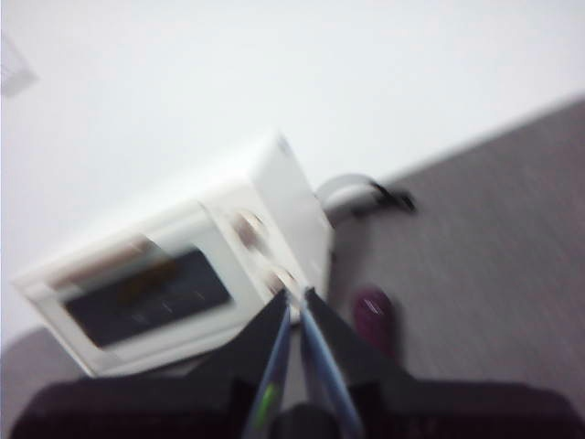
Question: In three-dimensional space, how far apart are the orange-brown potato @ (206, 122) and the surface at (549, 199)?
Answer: Not visible.

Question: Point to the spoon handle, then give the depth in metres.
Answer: Not in view.

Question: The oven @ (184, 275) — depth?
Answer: 0.487 m.

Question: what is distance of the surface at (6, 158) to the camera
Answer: 0.837 m.

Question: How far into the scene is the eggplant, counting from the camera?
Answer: 0.415 m.

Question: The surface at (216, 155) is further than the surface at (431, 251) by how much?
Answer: 0.281 m.

